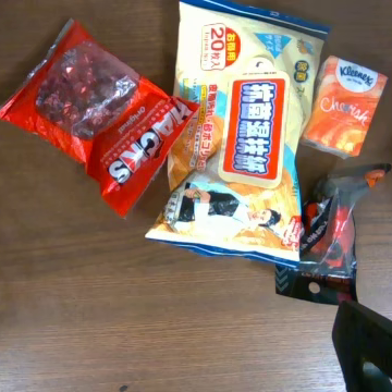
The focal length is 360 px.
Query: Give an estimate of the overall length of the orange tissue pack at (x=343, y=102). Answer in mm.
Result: 78 mm end to end.
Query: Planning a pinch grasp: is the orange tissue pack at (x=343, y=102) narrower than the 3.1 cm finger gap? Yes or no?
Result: no
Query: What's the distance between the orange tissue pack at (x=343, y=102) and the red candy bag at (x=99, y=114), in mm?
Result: 209 mm
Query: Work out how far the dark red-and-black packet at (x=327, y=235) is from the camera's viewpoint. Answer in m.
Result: I'd estimate 0.295 m.
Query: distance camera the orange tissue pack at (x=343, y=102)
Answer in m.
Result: It's about 0.300 m away.
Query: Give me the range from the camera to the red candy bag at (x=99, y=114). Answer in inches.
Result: Estimated at 11.9 in.
